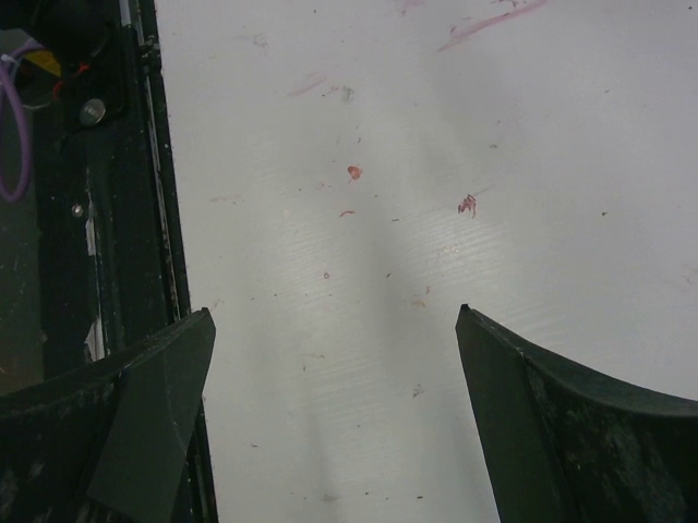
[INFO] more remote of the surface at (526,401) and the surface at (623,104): The surface at (623,104)
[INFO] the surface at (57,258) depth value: 39.1 centimetres
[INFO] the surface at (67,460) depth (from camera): 7.3 centimetres
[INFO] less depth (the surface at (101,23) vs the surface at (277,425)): The surface at (277,425)
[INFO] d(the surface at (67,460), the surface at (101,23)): 49.0 centimetres
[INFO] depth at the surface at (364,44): 36.9 centimetres
